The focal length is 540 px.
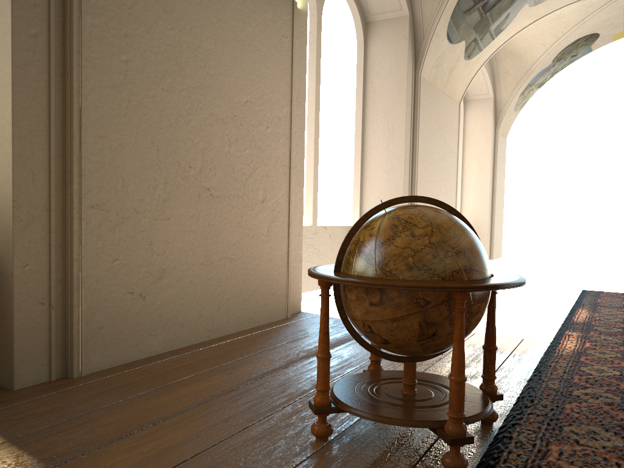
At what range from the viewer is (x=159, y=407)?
363 cm

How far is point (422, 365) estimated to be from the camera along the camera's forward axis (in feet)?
15.8

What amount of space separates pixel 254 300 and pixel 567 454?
3.94 m

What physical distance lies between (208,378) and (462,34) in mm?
9978

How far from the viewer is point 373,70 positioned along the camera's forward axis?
1086cm

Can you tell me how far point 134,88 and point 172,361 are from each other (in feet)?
7.83

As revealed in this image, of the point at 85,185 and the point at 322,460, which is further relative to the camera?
the point at 85,185

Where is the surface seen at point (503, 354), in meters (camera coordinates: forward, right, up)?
(5.28, 1.87, -1.07)

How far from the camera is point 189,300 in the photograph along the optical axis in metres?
5.33

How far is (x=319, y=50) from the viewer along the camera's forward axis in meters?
9.31

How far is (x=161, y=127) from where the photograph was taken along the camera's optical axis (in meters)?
4.91

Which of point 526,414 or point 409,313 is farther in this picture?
point 526,414

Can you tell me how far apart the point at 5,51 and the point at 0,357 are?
7.22ft

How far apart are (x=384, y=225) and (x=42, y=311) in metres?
2.72

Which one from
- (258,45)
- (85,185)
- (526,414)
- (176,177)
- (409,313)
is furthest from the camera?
(258,45)

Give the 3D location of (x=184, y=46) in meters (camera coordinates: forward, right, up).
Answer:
(5.11, -1.21, 1.87)

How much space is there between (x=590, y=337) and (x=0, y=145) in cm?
603

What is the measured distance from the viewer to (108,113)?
14.4 ft

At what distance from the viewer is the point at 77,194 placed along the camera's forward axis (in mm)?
4185

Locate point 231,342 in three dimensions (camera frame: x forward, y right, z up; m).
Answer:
(5.53, -0.82, -1.00)

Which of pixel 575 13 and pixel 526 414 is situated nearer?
pixel 526 414

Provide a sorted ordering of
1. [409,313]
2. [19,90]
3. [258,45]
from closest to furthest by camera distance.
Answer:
[409,313], [19,90], [258,45]

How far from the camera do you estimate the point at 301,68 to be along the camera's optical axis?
7.13 metres
